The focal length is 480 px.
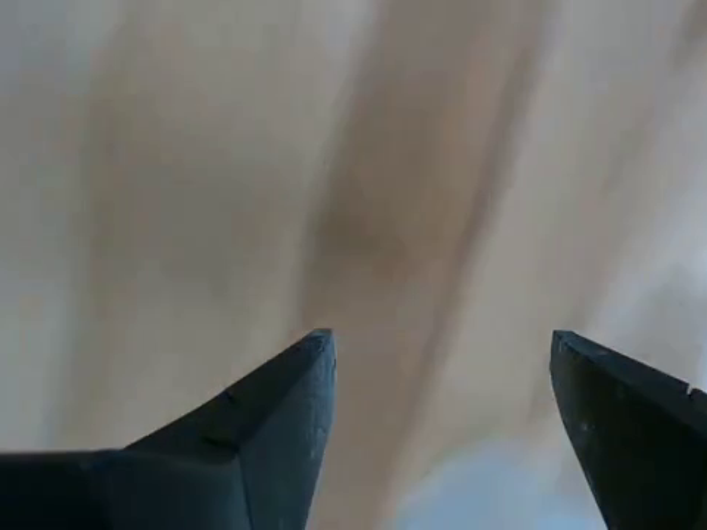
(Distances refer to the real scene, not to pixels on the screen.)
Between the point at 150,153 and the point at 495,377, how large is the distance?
107 millimetres

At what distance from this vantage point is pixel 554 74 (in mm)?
111

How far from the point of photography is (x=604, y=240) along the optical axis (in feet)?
0.40

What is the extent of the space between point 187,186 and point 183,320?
35mm

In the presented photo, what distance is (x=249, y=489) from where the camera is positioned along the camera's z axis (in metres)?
0.06

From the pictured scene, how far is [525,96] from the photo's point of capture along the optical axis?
0.11 metres

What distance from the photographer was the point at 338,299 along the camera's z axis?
12.7cm

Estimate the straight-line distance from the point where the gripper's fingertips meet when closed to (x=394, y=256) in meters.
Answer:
0.03

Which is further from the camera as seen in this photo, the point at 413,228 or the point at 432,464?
the point at 432,464

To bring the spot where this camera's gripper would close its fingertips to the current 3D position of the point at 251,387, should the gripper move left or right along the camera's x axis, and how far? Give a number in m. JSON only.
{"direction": "left", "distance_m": 0.037}

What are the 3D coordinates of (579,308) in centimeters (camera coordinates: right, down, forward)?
(6.3, 1.2, 12.8)

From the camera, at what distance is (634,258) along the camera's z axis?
0.12 metres

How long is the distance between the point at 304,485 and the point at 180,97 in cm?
8.7

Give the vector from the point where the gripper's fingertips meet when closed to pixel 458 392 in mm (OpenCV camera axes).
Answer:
(9, 18, 27)

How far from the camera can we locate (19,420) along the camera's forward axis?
13.6 cm

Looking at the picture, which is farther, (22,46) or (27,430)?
(27,430)

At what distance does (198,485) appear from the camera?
51 mm

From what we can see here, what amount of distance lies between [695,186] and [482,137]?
0.198 feet

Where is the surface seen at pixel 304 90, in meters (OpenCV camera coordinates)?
(-0.011, -0.040, 0.112)

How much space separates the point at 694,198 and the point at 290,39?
11.1 cm

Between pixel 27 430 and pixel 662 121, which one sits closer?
pixel 662 121

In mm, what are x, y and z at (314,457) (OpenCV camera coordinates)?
(-7, 36, 90)

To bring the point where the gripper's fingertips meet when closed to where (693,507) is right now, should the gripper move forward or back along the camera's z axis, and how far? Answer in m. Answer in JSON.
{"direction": "back", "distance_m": 0.050}

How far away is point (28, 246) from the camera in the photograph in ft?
0.40
